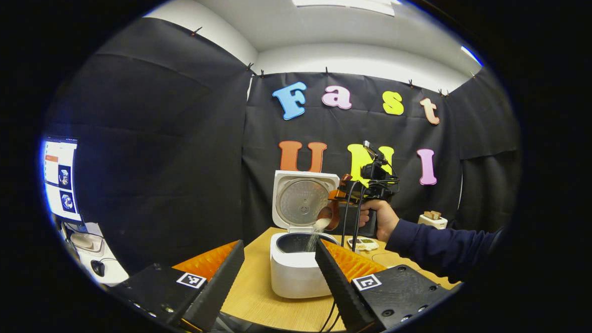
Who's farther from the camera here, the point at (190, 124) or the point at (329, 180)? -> The point at (190, 124)
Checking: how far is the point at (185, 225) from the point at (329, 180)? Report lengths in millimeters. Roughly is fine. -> 763 mm
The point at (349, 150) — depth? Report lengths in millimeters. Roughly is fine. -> 1039 mm
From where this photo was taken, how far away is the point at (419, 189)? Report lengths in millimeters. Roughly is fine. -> 884 mm
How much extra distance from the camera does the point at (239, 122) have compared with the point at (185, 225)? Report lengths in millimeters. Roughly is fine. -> 364 mm
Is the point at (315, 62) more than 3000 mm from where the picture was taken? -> No
